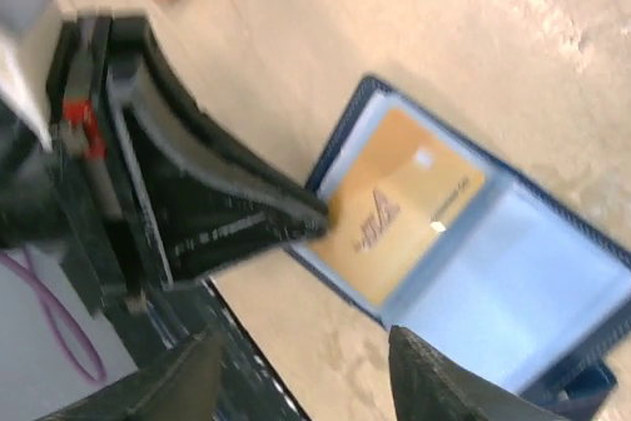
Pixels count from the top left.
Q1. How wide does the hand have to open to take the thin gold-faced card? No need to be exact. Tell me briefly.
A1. About 6 centimeters, judging by the image.

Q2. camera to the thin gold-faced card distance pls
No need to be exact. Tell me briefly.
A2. 23 centimeters.

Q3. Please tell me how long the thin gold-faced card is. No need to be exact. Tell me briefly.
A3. around 8 centimeters

